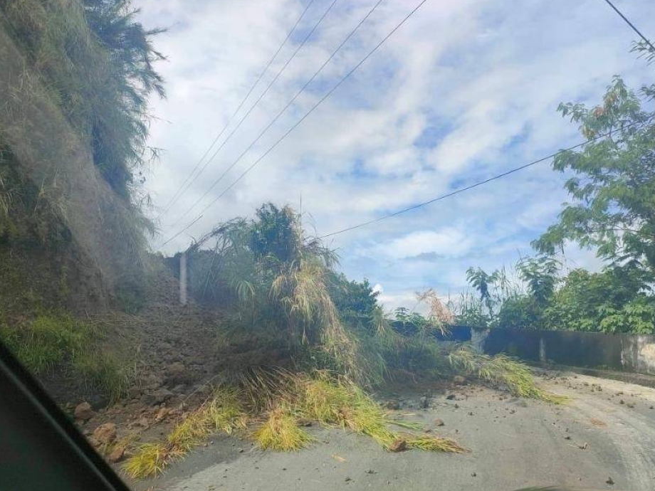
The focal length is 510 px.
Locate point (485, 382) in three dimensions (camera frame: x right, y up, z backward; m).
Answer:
(2.96, -2.58, -9.61)

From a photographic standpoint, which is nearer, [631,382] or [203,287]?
[203,287]

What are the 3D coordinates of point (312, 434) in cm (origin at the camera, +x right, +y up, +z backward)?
(-18, -215, -579)

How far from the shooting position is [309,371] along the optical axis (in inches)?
298

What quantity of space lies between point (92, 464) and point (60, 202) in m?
6.37

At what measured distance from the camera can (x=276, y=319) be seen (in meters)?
8.43

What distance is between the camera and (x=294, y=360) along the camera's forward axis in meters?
7.68

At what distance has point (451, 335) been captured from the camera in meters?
11.0

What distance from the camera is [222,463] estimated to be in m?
4.82

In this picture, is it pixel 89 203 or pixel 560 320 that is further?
pixel 560 320

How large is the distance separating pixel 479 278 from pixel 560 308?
298 centimetres

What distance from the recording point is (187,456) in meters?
4.89

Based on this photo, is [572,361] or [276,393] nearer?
[276,393]

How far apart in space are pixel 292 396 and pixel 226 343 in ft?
5.52

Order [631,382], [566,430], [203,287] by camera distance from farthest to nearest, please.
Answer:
[631,382] → [203,287] → [566,430]

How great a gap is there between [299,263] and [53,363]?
170 inches

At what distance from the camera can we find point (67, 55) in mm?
8668

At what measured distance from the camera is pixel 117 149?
32.4 ft

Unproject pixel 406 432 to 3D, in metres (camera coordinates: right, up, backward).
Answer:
(0.90, -2.12, -5.79)

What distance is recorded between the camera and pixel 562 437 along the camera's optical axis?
5.99 m

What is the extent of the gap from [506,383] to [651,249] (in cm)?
692

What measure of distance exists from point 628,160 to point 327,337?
10.1 metres

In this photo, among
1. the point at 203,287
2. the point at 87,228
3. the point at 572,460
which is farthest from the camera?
the point at 203,287
